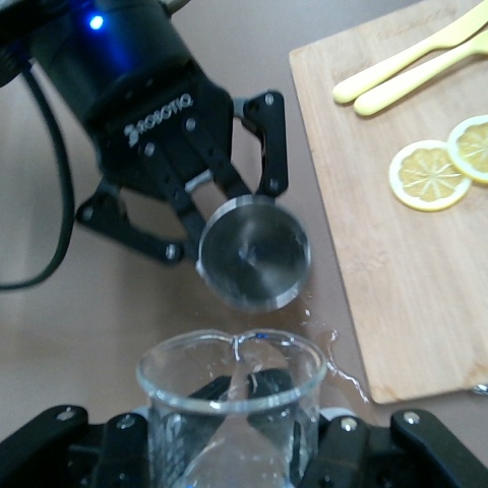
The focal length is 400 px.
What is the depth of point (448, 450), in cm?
9.1
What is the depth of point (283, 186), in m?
0.21
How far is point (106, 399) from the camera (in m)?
0.33
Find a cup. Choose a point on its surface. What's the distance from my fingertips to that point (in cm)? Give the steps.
Where the fingertips would meet: pixel (250, 389), depth ≈ 16.4 cm
Cup: pixel (249, 442), depth ≈ 10.0 cm
Forward = object depth - fingertip depth = 10.0 - 16.4 = -6.4 cm
Right of the fingertips ≈ 0.4 cm
Down from the fingertips ≈ -0.9 cm
Distance = √(forward² + right² + down²) = √((-6.4)² + 0.4² + (-0.9)²) = 6.5 cm
